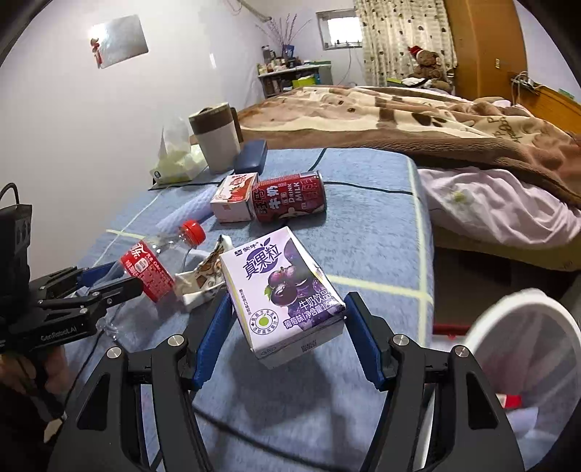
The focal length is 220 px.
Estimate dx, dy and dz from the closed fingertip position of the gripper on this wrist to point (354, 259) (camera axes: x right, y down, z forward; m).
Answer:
(0.066, -0.019, 0.080)

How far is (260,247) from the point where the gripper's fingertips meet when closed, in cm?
3.7

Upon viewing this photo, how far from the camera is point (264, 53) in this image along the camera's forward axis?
1.914m

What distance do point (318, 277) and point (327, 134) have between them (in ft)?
1.963

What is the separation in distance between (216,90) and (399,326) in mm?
2078

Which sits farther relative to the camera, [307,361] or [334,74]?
[334,74]

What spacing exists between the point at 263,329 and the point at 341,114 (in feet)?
2.881

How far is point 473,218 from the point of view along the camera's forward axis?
35.6cm

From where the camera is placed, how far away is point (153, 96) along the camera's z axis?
1.090 metres

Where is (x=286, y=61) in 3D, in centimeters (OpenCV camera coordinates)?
(2.3, -204.1, 193.4)

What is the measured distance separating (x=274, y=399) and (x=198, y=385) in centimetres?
9.9

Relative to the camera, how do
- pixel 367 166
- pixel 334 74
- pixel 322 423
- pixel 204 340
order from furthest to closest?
1. pixel 334 74
2. pixel 367 166
3. pixel 322 423
4. pixel 204 340

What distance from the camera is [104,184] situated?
38.54 inches

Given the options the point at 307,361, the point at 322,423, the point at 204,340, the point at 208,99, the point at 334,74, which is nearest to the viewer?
the point at 204,340

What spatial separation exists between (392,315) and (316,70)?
243.8 centimetres

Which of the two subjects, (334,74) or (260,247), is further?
(334,74)

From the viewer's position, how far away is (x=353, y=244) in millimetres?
223

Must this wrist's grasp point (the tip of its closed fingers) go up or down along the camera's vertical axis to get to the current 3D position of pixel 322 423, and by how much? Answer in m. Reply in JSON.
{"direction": "down", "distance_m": 0.088}

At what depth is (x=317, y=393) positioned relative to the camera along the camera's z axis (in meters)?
0.132

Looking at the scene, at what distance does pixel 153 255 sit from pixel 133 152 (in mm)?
1370

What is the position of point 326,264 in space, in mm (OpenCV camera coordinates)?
(40, 22, 213)

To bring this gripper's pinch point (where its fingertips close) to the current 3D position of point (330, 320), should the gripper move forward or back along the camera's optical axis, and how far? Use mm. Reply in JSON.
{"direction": "back", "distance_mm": 30}

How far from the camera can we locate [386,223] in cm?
23.3

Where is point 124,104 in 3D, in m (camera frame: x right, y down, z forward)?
(-1.000, -0.850, 0.926)

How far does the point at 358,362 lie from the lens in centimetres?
14.2

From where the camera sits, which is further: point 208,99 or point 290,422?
point 208,99

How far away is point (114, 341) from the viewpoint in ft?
0.615
